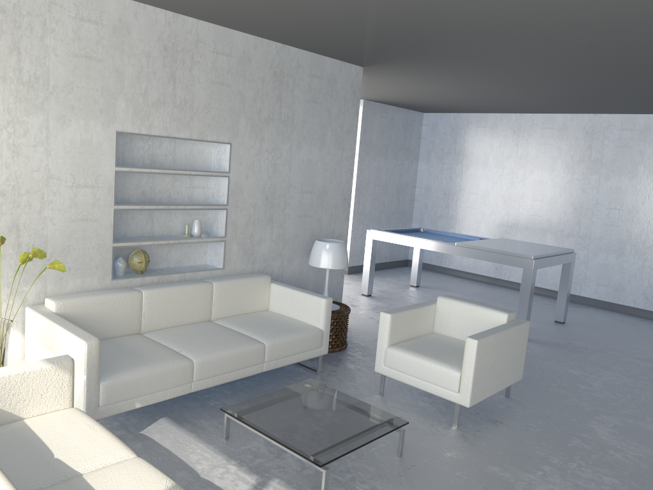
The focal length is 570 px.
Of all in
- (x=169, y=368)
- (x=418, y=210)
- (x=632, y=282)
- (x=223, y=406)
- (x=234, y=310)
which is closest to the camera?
(x=169, y=368)

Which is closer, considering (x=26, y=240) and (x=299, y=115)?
(x=26, y=240)

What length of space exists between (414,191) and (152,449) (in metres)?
6.90

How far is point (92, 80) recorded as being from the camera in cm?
349

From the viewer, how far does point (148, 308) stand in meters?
3.76

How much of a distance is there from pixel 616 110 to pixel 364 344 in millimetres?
4414

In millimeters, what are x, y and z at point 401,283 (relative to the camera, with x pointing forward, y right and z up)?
(7935, 1051, -541)

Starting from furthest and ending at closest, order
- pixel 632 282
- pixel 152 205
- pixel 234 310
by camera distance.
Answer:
pixel 632 282 → pixel 234 310 → pixel 152 205

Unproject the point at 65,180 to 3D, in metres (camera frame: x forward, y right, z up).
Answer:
(3.47, -1.60, 0.39)

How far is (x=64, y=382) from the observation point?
8.51 feet

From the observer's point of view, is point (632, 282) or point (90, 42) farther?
point (632, 282)

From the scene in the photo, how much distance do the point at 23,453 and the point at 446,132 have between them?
304 inches

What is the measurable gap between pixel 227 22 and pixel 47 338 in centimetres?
240

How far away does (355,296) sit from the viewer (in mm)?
6896

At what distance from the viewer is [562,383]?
4.54 m

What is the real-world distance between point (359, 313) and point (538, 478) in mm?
3228

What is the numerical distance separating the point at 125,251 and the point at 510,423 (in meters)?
2.90

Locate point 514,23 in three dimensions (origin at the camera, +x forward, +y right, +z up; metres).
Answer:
(3.38, 1.13, 1.32)

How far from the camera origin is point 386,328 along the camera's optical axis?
391 cm

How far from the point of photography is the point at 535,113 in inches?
307

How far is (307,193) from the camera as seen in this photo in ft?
16.5

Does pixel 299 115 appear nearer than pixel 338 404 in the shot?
No

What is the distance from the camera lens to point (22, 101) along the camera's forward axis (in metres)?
3.22
